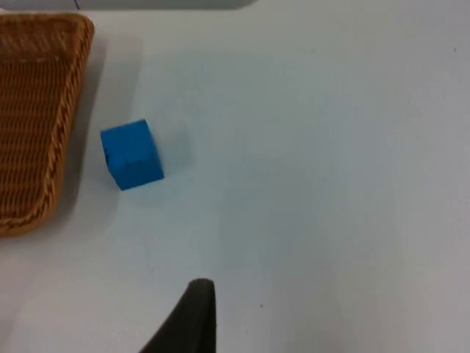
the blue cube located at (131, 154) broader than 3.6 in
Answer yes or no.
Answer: No
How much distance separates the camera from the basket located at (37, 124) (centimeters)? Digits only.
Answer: 52.5
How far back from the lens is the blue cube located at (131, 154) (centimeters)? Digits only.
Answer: 45.4
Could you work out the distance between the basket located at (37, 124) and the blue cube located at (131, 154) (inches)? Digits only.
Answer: 5.9
